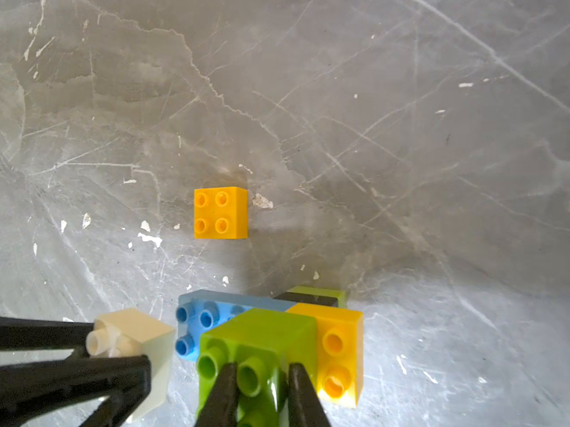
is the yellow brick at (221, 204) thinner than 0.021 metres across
No

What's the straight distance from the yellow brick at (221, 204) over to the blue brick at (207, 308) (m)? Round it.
0.06

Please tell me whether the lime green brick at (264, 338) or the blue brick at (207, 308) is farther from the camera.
blue brick

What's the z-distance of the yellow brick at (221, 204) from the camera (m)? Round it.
0.17

